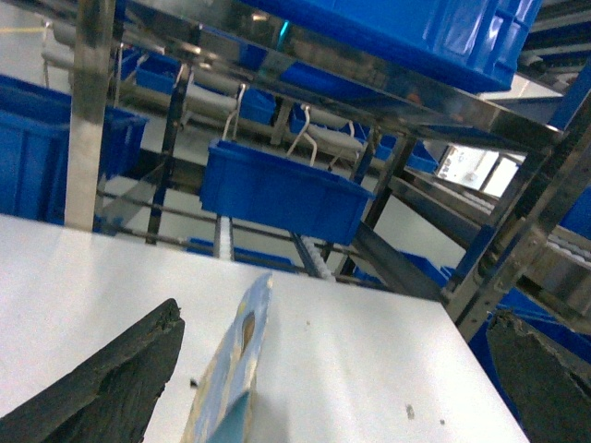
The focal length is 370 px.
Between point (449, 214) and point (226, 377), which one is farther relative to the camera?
point (449, 214)

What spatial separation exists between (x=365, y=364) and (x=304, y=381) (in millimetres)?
100

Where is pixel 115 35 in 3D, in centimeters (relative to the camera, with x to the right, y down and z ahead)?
(-22.6, -23.6, 44.4)

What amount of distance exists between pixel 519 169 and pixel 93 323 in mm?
659

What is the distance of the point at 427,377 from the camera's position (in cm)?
50.9

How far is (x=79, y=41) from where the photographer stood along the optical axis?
1.400 feet

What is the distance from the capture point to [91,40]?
0.427 m

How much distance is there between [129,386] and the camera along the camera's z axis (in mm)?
74

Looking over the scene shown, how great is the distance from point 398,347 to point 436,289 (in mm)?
298

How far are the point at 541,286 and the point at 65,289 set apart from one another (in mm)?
761

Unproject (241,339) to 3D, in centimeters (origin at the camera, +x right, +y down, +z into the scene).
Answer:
(-4.8, 8.5, 28.9)

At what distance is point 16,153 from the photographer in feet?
1.787

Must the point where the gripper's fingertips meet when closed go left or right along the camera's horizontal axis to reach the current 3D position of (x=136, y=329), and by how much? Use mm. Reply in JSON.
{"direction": "left", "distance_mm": 47}

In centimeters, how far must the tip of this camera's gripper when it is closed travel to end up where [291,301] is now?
46.4

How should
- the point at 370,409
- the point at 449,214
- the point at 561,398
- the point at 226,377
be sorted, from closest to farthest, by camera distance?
the point at 561,398, the point at 226,377, the point at 370,409, the point at 449,214

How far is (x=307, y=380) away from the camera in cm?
43.6

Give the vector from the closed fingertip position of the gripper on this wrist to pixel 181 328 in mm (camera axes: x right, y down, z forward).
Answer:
(-42, 4, 0)

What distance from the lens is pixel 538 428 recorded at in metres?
0.083

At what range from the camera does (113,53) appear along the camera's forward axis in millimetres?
449

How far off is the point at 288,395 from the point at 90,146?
1.310 feet

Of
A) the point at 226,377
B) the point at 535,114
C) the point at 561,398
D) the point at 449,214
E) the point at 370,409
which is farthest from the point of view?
the point at 449,214

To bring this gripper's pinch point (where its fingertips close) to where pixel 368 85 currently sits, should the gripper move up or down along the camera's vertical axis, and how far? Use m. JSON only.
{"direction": "up", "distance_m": 0.207}

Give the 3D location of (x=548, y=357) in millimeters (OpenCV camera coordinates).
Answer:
(53, 28, 80)

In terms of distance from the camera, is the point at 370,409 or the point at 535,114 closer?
the point at 370,409

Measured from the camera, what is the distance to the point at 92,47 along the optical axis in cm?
43.0

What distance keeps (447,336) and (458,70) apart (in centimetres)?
41.2

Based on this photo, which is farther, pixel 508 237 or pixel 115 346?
pixel 508 237
